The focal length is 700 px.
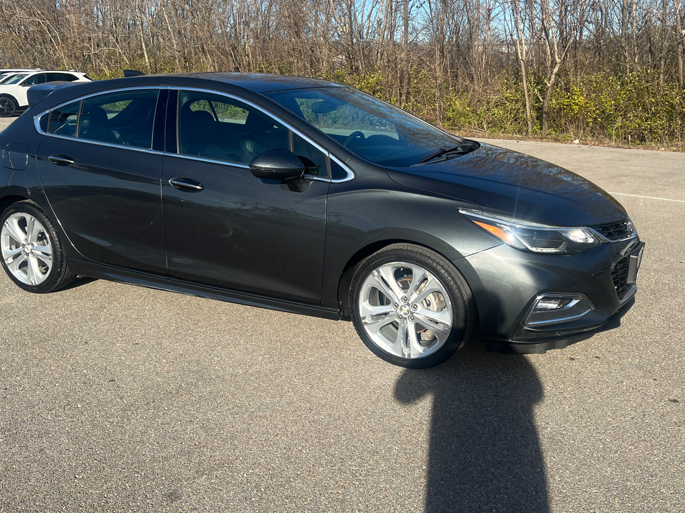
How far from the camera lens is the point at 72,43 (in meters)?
32.5

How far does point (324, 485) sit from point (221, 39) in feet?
76.2

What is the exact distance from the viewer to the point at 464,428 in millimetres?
3460

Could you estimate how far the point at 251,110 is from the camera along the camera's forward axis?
4486mm

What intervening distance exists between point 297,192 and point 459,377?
1425 mm

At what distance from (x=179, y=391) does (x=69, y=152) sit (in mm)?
2152

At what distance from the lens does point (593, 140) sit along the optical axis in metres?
15.8

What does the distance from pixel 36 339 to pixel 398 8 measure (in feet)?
57.7

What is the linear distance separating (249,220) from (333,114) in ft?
3.20

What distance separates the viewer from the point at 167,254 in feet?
15.2

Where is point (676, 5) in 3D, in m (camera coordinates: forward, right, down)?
(15.44, 7.41, -5.57)

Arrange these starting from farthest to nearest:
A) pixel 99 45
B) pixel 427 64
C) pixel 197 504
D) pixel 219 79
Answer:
pixel 99 45 > pixel 427 64 > pixel 219 79 > pixel 197 504

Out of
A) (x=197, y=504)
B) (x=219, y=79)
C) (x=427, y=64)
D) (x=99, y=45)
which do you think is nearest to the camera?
(x=197, y=504)

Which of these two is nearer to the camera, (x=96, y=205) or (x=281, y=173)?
(x=281, y=173)

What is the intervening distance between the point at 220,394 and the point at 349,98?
2.49m

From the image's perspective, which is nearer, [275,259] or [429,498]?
[429,498]

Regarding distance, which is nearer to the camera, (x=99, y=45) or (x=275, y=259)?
(x=275, y=259)

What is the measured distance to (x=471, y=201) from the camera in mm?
3870

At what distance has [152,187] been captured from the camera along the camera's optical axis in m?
4.57

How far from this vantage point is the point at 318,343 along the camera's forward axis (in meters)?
4.45

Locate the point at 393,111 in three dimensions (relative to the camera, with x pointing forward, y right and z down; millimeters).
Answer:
(5501, 407, -1149)

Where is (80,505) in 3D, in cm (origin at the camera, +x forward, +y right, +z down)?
(288, -107, 101)

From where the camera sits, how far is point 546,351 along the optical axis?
155 inches
